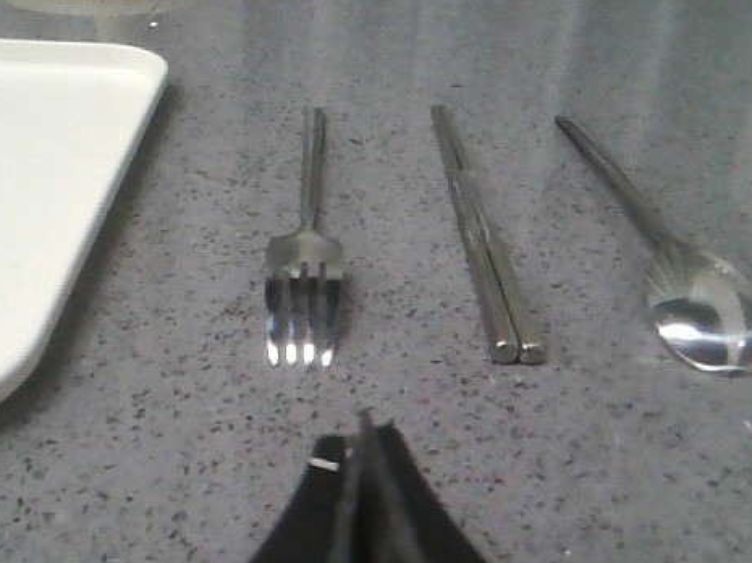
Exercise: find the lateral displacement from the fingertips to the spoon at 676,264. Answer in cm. 10.6cm right
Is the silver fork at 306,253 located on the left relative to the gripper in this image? yes
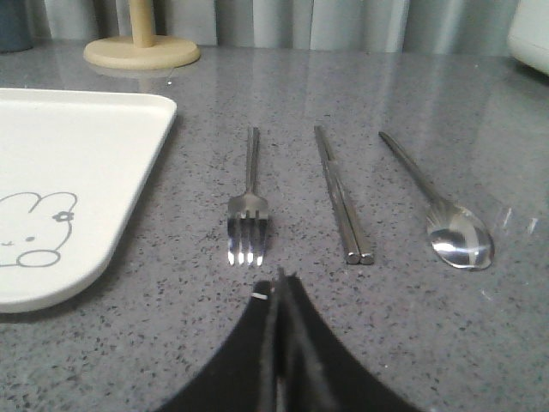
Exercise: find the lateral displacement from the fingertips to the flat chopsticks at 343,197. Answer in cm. 4.2cm right
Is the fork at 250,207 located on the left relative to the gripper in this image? yes
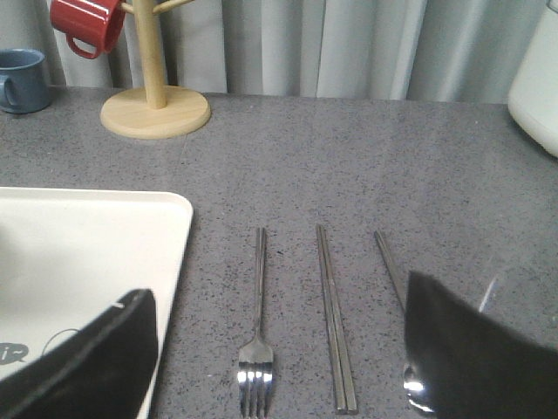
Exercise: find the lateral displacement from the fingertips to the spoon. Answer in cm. 10.1cm right
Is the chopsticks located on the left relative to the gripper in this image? no
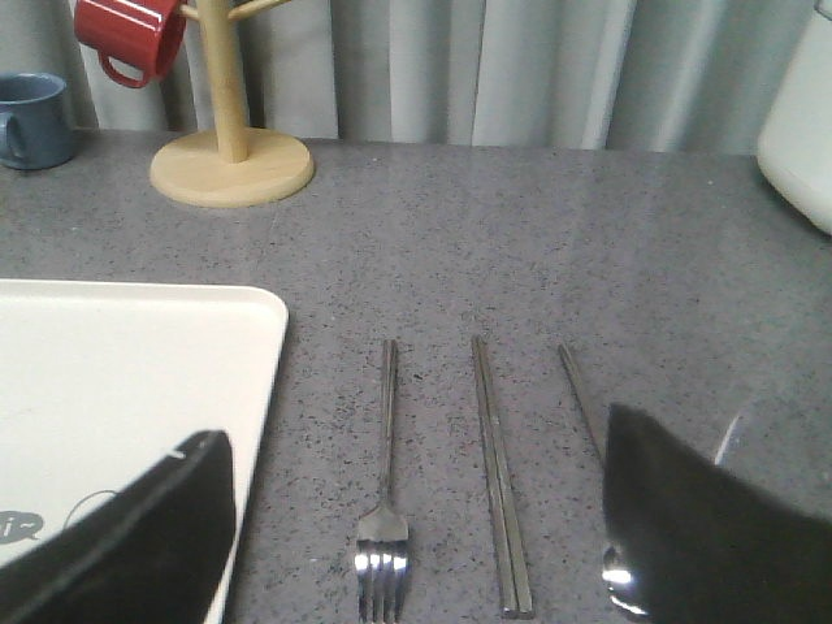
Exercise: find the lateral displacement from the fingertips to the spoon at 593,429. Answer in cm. 10.0cm right
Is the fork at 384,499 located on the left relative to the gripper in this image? yes
